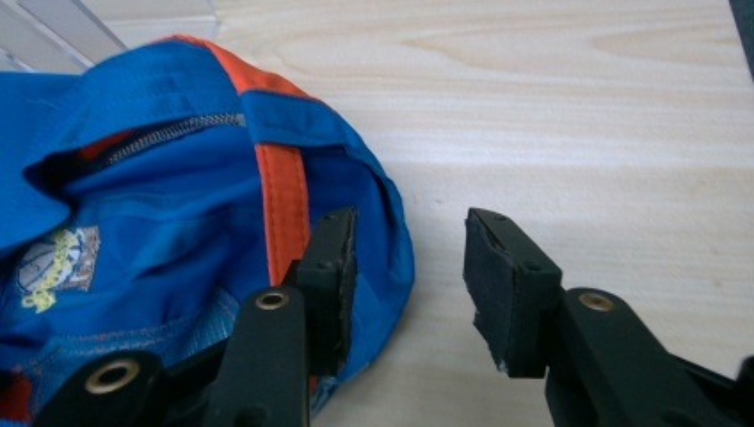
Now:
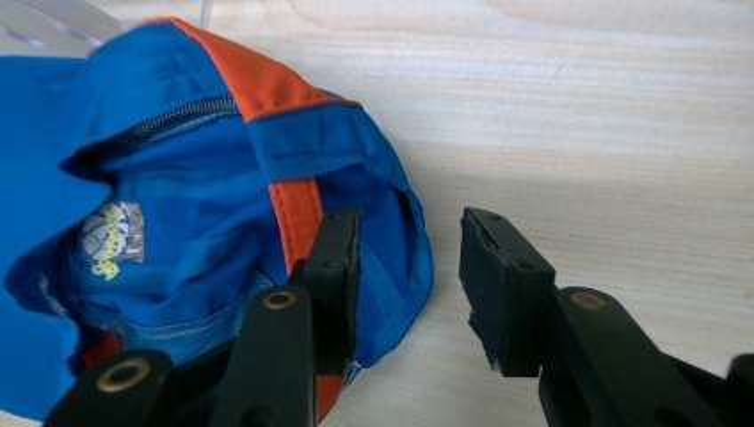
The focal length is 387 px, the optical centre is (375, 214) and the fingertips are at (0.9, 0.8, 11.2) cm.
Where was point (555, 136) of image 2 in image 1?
[520, 153]
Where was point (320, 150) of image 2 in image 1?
[307, 132]
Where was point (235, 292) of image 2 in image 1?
[195, 302]
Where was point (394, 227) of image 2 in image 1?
[376, 225]
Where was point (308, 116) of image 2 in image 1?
[297, 104]
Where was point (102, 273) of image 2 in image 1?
[33, 305]
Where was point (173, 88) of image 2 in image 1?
[164, 102]
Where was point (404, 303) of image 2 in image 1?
[384, 311]
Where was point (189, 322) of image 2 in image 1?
[136, 331]
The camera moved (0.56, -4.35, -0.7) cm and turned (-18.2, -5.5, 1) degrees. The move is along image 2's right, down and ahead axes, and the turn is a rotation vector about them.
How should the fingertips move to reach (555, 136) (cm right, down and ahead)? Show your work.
Same point in image 1: (520, 153)
Lens distortion: small
Without the rotation = (520, 153) rotated by (18.2, 5.5, -1) degrees = (582, 6)
Parallax in y = 6 − 136 = -130 px
Pixels from centre = 6 − 214 = -208 px
Depth = (focal length × move down − pixels from centre × move ahead) ÷ parallax = (387 × (-4.35) − (-208) × (-0.7)) ÷ (-130) = (-1683.45 − 145.6) ÷ (-130) = -1829.05 ÷ (-130) = 14.1 cm
Right of the camera = (x − centre x) × depth ÷ focal length = (555 − 375) × 14.1 ÷ 387 = 6.6 cm
Down from the camera = (y − centre y) × depth ÷ focal length = (136 − 214) × 14.1 ÷ 387 = -2.8 cm
From the fingertips = (right, down, depth) − fingertips = (6.6, -2.8, 14.1) − (0.9, 0.8, 11.2) = (5.7, -3.6, 2.9) cm
If I closed now, would that point be between the fingertips? no
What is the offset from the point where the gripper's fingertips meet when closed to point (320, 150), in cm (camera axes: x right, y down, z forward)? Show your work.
Same point in image 1: (307, 132)
Lens distortion: small
Without the rotation = (307, 132) rotated by (18.2, 5.5, -1) degrees = (336, -8)
Parallax in y = -8 − 150 = -158 px
Pixels from centre = -8 − 214 = -222 px
Depth = (focal length × move down − pixels from centre × move ahead) ÷ parallax = (387 × (-4.35) − (-222) × (-0.7)) ÷ (-158) = (-1683.45 − 155.4) ÷ (-158) = -1838.85 ÷ (-158) = 11.6 cm
Right of the camera = (x − centre x) × depth ÷ focal length = (320 − 375) × 11.6 ÷ 387 = -1.6 cm
Down from the camera = (y − centre y) × depth ÷ focal length = (150 − 214) × 11.6 ÷ 387 = -1.9 cm
From the fingertips = (right, down, depth) − fingertips = (-1.6, -1.9, 11.6) − (0.9, 0.8, 11.2) = (-2.5, -2.7, 0.4) cm
If I closed now, would that point be between the fingertips? no
